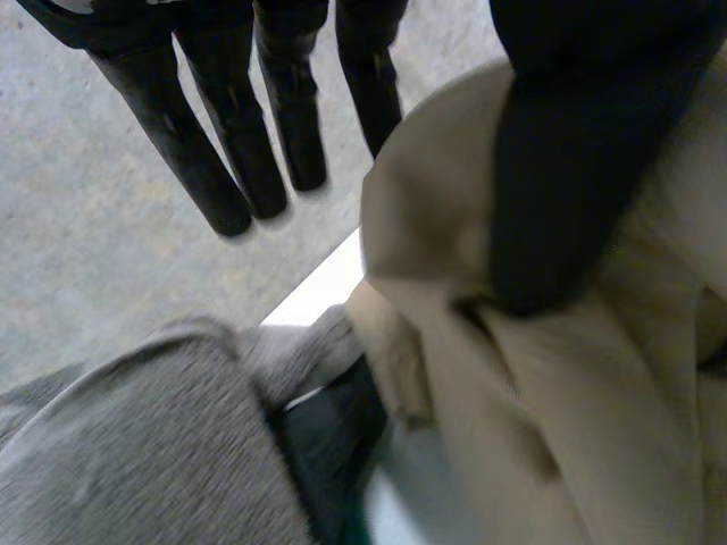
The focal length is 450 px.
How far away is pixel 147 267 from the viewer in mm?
502

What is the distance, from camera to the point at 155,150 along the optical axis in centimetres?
47.8

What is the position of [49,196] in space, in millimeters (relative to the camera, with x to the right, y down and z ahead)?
(-325, -82, 455)

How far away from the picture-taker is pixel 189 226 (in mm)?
506

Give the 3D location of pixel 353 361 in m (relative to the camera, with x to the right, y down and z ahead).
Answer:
(-0.006, 0.048, 0.253)

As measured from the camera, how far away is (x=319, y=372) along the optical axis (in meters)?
0.242

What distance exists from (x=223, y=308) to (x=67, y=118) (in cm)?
25.4

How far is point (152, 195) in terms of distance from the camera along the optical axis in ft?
1.598

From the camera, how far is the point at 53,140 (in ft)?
1.463

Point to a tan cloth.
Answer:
[591, 430]

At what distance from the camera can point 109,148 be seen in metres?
0.463

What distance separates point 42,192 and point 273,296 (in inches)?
10.44

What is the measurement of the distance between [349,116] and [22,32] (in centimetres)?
33.0

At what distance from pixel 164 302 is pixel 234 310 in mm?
80

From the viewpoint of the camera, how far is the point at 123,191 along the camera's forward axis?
476 millimetres
